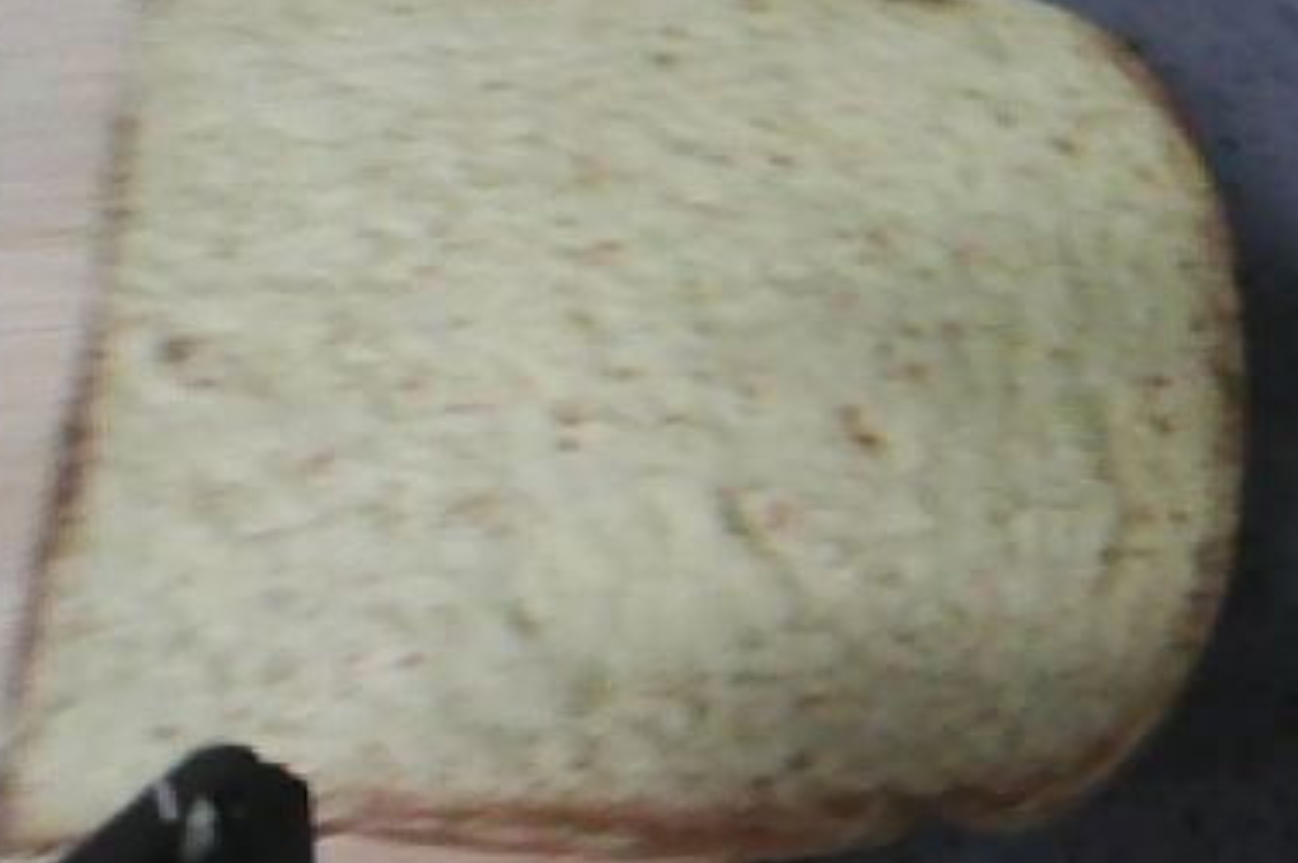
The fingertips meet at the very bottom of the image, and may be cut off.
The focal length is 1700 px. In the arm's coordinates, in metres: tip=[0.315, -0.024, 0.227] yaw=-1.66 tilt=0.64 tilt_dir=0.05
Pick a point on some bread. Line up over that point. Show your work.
Bread: pixel (657, 415)
Where the gripper would land: (883, 858)
Gap right in the image: about -0.025 m
Gap up in the image: about 0.053 m
Image right, in the arm's axes = (cos(yaw), sin(yaw)) = (cos(-1.66), sin(-1.66)) = (-0.089, -0.996)
Image up, in the arm's axes = (-sin(yaw), cos(yaw)) = (0.996, -0.089)
Move = gap right * image right + gap up * image up = -0.025 * (-0.089, -0.996) + 0.053 * (0.996, -0.089) = (0.055, 0.020) m
Target = tip + move = (0.315, -0.024) + (0.055, 0.020) = (0.370, -0.004) m
Length of the move = sqrt(0.055^2 + 0.020^2) = 0.059 m
Lined up to begin with (within 0.02 m)? 0.059 >= 0.02, so no
